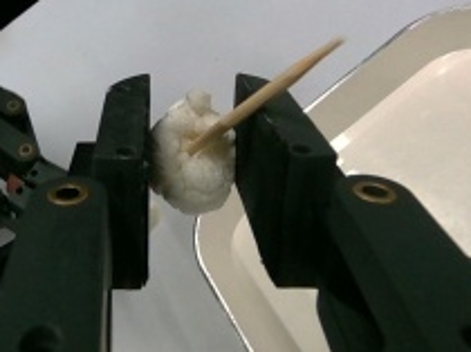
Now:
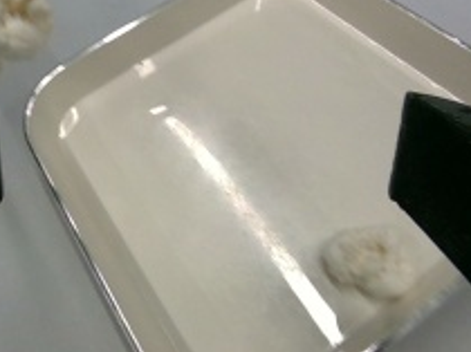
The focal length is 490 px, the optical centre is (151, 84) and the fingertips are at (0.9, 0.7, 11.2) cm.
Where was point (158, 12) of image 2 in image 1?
[320, 100]
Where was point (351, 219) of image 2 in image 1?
out of view
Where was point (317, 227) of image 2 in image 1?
out of view
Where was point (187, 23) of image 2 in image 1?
[356, 107]
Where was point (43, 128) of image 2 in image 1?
[215, 252]
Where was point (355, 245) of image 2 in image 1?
out of view
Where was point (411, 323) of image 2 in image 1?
out of view
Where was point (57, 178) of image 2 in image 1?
[238, 312]
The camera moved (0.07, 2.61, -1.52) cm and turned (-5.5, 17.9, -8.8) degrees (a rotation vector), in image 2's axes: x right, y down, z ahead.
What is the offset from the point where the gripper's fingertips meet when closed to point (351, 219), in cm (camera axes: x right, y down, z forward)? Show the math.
Same point in image 1: out of view, so can't triangulate
Estimated depth ≈ 16.0 cm
Right of the camera = (x - centre x) * depth / focal length = (351 - 151) * 16.0 / 490 = 6.5 cm
Down from the camera = (y - centre y) * depth / focal length = (219 - 84) * 16.0 / 490 = 4.4 cm
Offset = (right, down, depth) - fingertips = (6.5, 4.4, 16.0) - (0.9, 0.7, 11.2) = (5.6, 3.7, 4.8) cm
If I closed now, would that point be between the fingertips? no
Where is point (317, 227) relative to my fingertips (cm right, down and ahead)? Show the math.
Same point in image 1: out of view, so can't triangulate
Estimated depth ≈ 16.0 cm
Right of the camera = (x - centre x) * depth / focal length = (317 - 151) * 16.0 / 490 = 5.4 cm
Down from the camera = (y - centre y) * depth / focal length = (227 - 84) * 16.0 / 490 = 4.7 cm
Offset = (right, down, depth) - fingertips = (5.4, 4.7, 16.0) - (0.9, 0.7, 11.2) = (4.5, 4.0, 4.8) cm
If I closed now, would that point be between the fingertips? no
